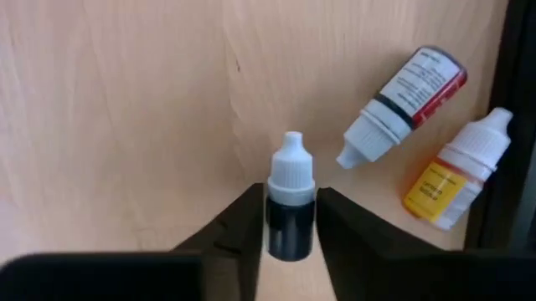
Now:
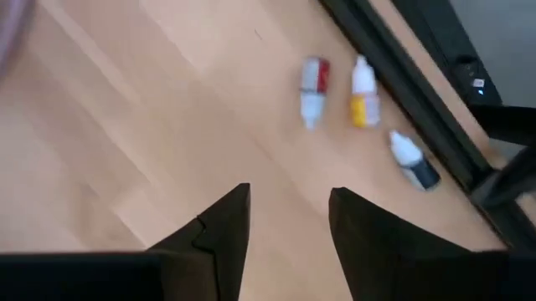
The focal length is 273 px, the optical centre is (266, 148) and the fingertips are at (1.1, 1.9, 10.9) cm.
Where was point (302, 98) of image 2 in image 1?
[365, 111]
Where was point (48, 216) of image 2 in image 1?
out of view
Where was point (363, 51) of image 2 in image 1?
[515, 106]
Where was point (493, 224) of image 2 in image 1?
out of view
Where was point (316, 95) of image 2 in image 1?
[403, 124]
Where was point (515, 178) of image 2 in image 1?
out of view
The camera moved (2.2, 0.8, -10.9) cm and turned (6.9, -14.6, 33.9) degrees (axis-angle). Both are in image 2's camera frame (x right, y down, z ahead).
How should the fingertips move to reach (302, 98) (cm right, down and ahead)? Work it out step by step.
In image 1: (365, 111)
Lens distortion: small
Corrected for the turn = (365, 111) rotated by (-6.9, 14.6, -33.9) degrees = (412, 65)
Disparity in x = 412 - 302 = 110 px
Pixels from centre = 412 - 266 = 146 px
Depth = (focal length × move right - pixels from centre × move ahead) / disparity = (273 × 2.2 - 146 × (-10.9)) / 110 = (600.6 - (-1591.4)) / 110 = 2192 / 110 = 19.9 cm
Right of the camera = (x - centre x) × depth / focal length = (302 - 266) × 19.9 / 273 = 2.6 cm
Down from the camera = (y - centre y) × depth / focal length = (98 - 148) × 19.9 / 273 = -3.6 cm
Offset = (right, down, depth) - fingertips = (2.6, -3.6, 19.9) - (1.1, 1.9, 10.9) = (1.5, -5.5, 9.0) cm
Would the fingertips close on that exact spot? no
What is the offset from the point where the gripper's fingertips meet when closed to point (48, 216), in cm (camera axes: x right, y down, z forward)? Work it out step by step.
In image 1: out of view, so can't triangulate
Estimated depth ≈ 24.8 cm
Right of the camera ≈ -20.1 cm
Down from the camera ≈ 6.3 cm
Offset = (right, down, depth) - fingertips = (-20.1, 6.3, 24.8) - (1.1, 1.9, 10.9) = (-21.2, 4.4, 13.9) cm
Would the fingertips close on that exact spot? no
